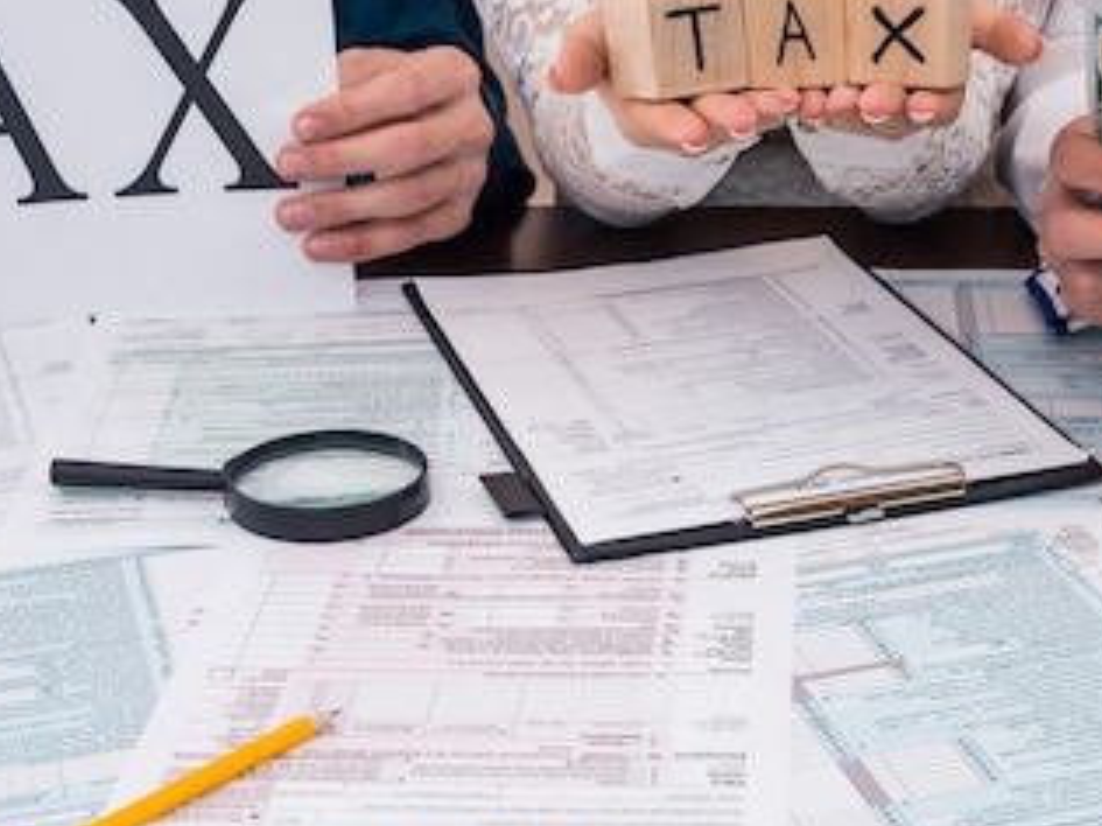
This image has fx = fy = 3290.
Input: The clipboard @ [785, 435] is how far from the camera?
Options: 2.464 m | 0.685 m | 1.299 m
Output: 1.299 m
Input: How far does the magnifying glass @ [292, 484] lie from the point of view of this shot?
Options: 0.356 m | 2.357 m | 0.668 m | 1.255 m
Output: 1.255 m
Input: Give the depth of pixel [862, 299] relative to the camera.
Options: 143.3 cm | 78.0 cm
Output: 143.3 cm
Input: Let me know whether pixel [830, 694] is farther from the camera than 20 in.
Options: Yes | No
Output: Yes
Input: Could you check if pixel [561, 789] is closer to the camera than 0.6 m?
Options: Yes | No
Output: No
